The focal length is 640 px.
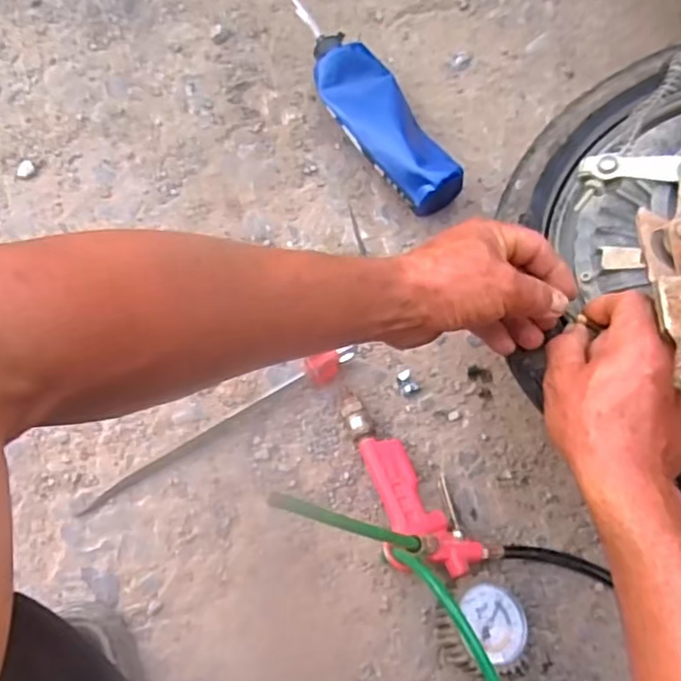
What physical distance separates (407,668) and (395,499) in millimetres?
135

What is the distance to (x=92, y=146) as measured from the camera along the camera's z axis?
63.9 cm

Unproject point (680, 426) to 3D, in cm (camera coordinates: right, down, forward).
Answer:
(19.9, 5.0, 37.3)

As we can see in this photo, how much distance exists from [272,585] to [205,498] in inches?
3.63

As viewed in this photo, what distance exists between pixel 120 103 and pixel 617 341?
1.747 ft

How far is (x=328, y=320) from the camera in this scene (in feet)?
1.131

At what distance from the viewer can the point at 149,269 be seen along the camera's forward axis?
0.261 m

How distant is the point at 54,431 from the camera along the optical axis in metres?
0.566

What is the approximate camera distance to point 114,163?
24.95 inches

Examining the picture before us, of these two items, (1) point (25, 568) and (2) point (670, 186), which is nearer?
(2) point (670, 186)

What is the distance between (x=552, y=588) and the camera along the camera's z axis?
53.2cm

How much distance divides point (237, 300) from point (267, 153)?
14.83 inches

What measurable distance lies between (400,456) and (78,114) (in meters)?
0.472

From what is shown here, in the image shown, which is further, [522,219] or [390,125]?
[390,125]

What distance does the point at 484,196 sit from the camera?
2.042 ft

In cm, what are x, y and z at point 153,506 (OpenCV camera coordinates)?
(-16.1, 14.2, 54.7)

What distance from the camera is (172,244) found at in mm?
275

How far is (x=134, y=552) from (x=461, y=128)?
504 mm

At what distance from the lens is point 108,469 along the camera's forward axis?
1.831 ft

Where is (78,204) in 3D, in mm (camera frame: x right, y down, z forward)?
(-256, -133, 621)

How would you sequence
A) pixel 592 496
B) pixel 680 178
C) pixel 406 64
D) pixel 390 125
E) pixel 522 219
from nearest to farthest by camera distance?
pixel 592 496
pixel 680 178
pixel 522 219
pixel 390 125
pixel 406 64

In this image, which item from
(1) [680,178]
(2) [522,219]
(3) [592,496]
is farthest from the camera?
(2) [522,219]

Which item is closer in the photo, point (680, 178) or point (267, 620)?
point (680, 178)
